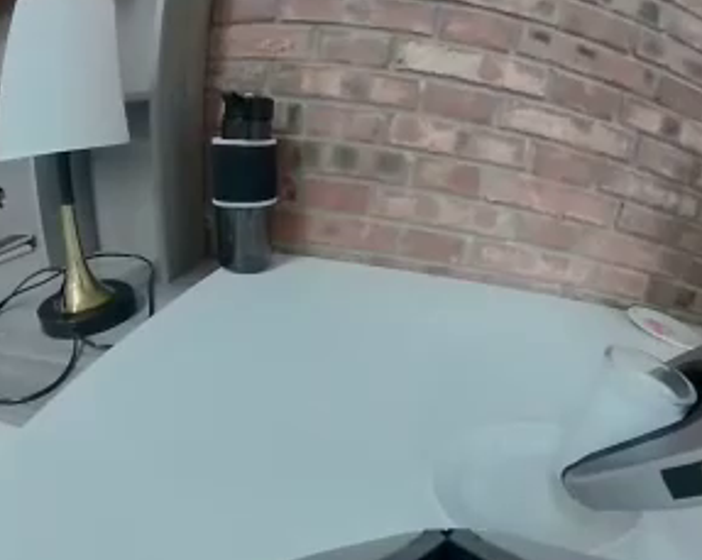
> How far is the black bottle seen at (243, 187) from where the picture was taken?
A. 10.1 in B. 20.7 in
B
> How far is point (177, 77) from where the picture was taken?
A. 35.0 in B. 20.5 in
B
> How far is point (275, 226) from where the picture was taken?
A. 26.2 in B. 40.2 in C. 17.0 in
A
